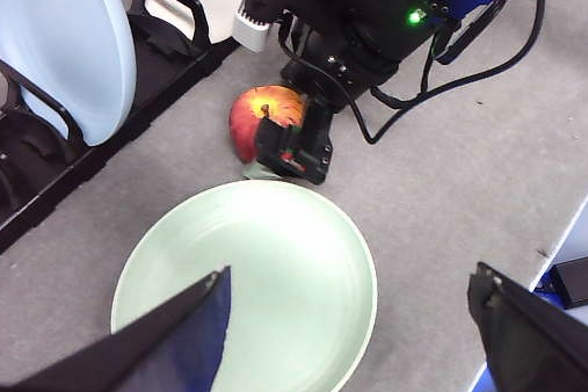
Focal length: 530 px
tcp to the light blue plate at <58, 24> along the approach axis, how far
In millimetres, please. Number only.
367
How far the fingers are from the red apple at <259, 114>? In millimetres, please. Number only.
333
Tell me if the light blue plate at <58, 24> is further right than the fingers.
nope
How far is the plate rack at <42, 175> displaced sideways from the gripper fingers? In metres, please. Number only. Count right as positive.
-0.280
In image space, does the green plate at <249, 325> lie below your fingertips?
yep
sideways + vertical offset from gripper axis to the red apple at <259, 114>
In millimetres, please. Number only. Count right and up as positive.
[-79, -35]
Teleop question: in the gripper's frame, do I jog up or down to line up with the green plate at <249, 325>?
down
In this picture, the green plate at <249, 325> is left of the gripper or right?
left
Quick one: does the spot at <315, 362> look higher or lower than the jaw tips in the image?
lower
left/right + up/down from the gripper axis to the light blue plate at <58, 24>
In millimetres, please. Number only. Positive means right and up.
[-258, 33]
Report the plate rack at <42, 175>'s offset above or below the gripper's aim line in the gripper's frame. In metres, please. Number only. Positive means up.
-0.096
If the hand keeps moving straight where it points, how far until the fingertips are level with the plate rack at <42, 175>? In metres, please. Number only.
0.334
